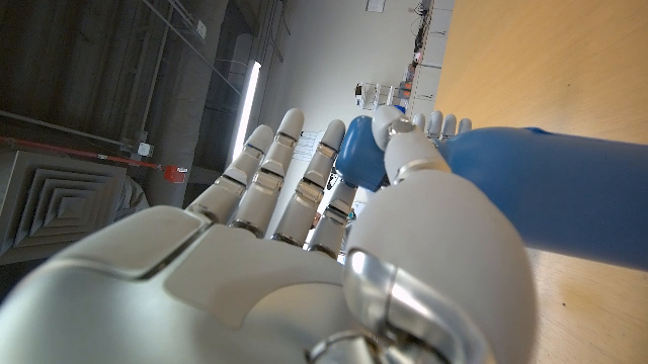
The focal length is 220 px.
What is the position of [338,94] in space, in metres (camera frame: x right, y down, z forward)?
(0.301, -1.366, 3.563)

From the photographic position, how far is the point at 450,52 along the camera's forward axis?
0.833 m

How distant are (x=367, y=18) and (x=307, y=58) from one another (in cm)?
106.0

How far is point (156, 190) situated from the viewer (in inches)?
90.73

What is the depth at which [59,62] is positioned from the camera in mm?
2024

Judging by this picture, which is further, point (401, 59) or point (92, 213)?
point (401, 59)

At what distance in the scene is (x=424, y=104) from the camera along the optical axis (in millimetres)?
2946

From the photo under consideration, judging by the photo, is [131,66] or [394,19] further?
[394,19]

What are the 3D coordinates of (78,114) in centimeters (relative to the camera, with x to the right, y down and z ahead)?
(-233.9, -65.2, 217.5)

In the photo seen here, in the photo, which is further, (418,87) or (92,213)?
(418,87)

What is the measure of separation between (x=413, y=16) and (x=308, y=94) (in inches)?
73.86

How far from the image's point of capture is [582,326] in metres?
0.230

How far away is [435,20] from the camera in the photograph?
2.852 metres

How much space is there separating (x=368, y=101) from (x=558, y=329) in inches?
137.34

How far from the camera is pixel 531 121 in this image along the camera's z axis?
36.6 cm

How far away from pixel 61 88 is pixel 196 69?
116.5 centimetres

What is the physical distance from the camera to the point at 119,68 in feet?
7.936

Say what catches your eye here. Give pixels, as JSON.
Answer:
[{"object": "cap", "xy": [361, 152]}]
